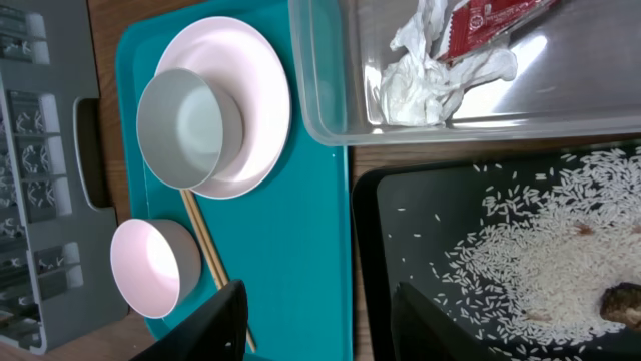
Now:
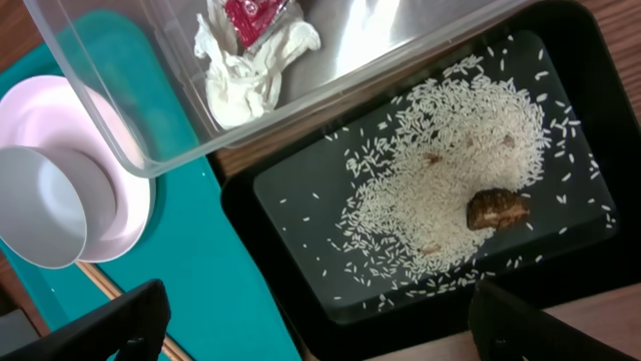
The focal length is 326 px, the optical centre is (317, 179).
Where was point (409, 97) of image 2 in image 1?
[583, 160]
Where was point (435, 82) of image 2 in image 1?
[622, 155]
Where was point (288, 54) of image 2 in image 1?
[481, 76]
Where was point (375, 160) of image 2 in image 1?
[516, 207]
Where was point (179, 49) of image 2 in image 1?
[362, 34]
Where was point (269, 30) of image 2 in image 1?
[480, 48]
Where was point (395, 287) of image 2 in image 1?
[479, 336]
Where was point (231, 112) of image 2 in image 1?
[405, 111]
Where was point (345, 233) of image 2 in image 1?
[451, 263]
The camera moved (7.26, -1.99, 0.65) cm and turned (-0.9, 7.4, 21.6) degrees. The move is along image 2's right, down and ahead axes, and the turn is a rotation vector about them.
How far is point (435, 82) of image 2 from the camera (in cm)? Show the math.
In image 1: (622, 155)
Lens distortion: small
With the camera's turn undone = (622, 155) rotated by (0.9, -7.4, -21.6) degrees = (526, 60)
Disparity in x = 526 - 435 = 91 px
Pixels from centre = 526 - 317 = 209 px
Depth = (focal length * move right - pixels from centre * move ahead) / disparity = (326 * 7.26 - 209 * 0.65) / 91 = (2366.76 - 135.85) / 91 = 2230.91 / 91 = 24.5 cm
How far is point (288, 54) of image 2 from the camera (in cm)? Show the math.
In image 1: (481, 76)
Lens distortion: small
With the camera's turn undone = (481, 76) rotated by (0.9, -7.4, -21.6) degrees = (386, 32)
Disparity in x = 386 - 288 = 98 px
Pixels from centre = 386 - 317 = 69 px
Depth = (focal length * move right - pixels from centre * move ahead) / disparity = (326 * 7.26 - 69 * 0.65) / 98 = (2366.76 - 44.85) / 98 = 2321.91 / 98 = 23.7 cm
